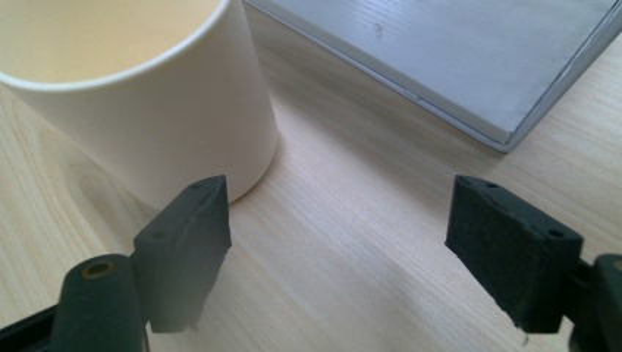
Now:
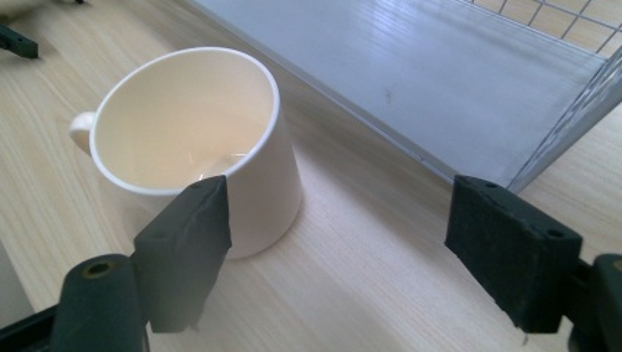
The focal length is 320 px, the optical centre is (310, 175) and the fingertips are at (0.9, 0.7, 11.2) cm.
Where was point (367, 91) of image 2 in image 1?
[353, 26]
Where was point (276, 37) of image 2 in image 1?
out of view
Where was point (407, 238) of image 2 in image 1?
[403, 186]
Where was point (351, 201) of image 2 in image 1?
[336, 147]
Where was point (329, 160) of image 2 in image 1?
[311, 105]
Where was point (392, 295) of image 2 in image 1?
[387, 251]
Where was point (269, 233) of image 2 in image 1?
[236, 185]
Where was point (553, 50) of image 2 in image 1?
out of view
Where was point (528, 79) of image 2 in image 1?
[540, 9]
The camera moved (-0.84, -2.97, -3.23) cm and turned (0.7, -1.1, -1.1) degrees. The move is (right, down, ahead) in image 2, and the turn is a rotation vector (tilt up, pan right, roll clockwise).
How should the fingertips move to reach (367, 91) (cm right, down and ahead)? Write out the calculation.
In image 1: (353, 26)
Lens distortion: small
With the camera's turn undone = (353, 26) rotated by (-0.7, 1.1, 1.1) degrees = (362, 31)
Shift in y = 31 - 91 = -60 px
Pixels from centre = 31 - 175 = -144 px
Depth = (focal length * move down - pixels from centre * move ahead) / shift = (320 * (-2.97) - (-144) * (-3.23)) / (-60) = (-950.4 - 465.12) / (-60) = -1415.52 / (-60) = 23.6 cm
Right of the camera = (x - centre x) * depth / focal length = (367 - 310) * 23.6 / 320 = 4.2 cm
Down from the camera = (y - centre y) * depth / focal length = (91 - 175) * 23.6 / 320 = -6.2 cm
From the fingertips = (right, down, depth) - fingertips = (4.2, -6.2, 23.6) - (0.9, 0.7, 11.2) = (3.3, -6.9, 12.4) cm
Between the fingers? no
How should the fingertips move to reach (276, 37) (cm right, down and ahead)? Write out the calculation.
In image 1: out of view, so can't triangulate
Estimated depth: about 27.3 cm
Right of the camera = (x - centre x) * depth / focal length = (276 - 310) * 27.3 / 320 = -2.9 cm
Down from the camera = (y - centre y) * depth / focal length = (37 - 175) * 27.3 / 320 = -11.8 cm
From the fingertips = (right, down, depth) - fingertips = (-2.9, -11.8, 27.3) - (0.9, 0.7, 11.2) = (-3.8, -12.5, 16.1) cm
Between the fingers? no
